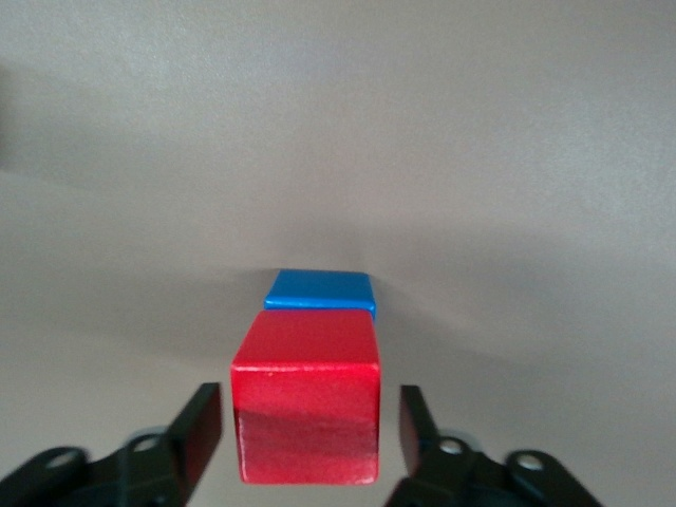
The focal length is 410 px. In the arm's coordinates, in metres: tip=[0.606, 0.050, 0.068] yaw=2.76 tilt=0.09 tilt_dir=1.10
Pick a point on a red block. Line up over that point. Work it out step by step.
Red block: at (306, 406)
Going straight down, the gripper lands at: (313, 403)
Offset right in the image ≈ -0.001 m
Offset up in the image ≈ 0.015 m
Image right, in the arm's axes = (cos(yaw), sin(yaw)) = (cos(2.76), sin(2.76)) = (-0.928, 0.372)
Image up, in the arm's axes = (-sin(yaw), cos(yaw)) = (-0.372, -0.928)
Move = offset right × image right + offset up × image up = -0.001 × (-0.928, 0.372) + 0.015 × (-0.372, -0.928) = (-0.005, -0.014) m
New position = tip + move = (0.606, 0.050) + (-0.005, -0.014) = (0.601, 0.036) m
Length of the move = √((-0.005)² + (-0.014)²) = 0.015 m
Lined up already (within 0.02 m)? 0.015 < 0.02, so yes
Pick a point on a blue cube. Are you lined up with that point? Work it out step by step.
Blue cube: at (321, 290)
Going straight down, the gripper lands at: (313, 403)
Offset right in the image ≈ 0.002 m
Offset up in the image ≈ 0.035 m
Image right, in the arm's axes = (cos(yaw), sin(yaw)) = (cos(2.76), sin(2.76)) = (-0.928, 0.372)
Image up, in the arm's axes = (-sin(yaw), cos(yaw)) = (-0.372, -0.928)
Move = offset right × image right + offset up × image up = 0.002 × (-0.928, 0.372) + 0.035 × (-0.372, -0.928) = (-0.015, -0.032) m
New position = tip + move = (0.606, 0.050) + (-0.015, -0.032) = (0.591, 0.018) m
Length of the move = √((-0.015)² + (-0.032)²) = 0.035 m
Lined up (within 0.02 m)? 0.035 ≥ 0.02, so no
